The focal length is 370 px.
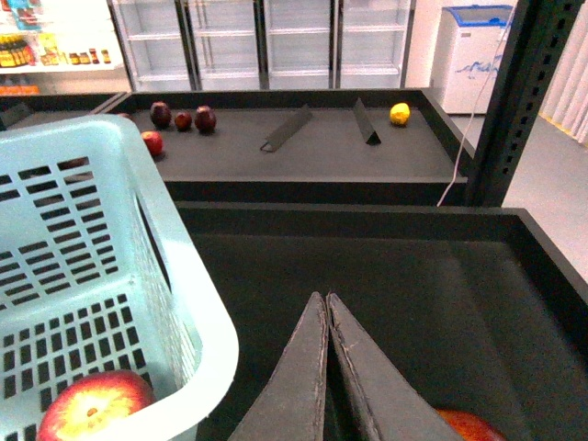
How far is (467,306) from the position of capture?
0.624 metres

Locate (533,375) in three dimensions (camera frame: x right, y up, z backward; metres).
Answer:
(0.341, -0.214, -0.516)

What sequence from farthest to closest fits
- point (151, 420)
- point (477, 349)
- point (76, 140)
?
point (477, 349), point (76, 140), point (151, 420)

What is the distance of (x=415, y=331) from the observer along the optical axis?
58.3 cm

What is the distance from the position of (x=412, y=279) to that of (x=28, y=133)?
0.608 meters

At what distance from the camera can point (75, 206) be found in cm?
33.3

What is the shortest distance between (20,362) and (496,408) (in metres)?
0.555

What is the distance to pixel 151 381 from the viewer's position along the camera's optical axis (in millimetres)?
334

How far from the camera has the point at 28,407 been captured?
0.317 m

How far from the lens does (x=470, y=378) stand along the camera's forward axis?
51.2 cm

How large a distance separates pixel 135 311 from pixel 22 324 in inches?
4.23

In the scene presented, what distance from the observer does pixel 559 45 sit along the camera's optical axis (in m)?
0.572

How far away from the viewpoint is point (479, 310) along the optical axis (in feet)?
2.026

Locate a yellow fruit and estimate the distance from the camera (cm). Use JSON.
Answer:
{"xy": [401, 113], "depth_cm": 124.0}

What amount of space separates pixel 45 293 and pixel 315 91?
1.233 metres

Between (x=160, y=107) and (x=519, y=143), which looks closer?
(x=519, y=143)

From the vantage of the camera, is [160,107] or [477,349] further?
[160,107]

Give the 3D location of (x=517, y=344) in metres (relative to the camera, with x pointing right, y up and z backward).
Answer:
(0.344, -0.185, -0.558)
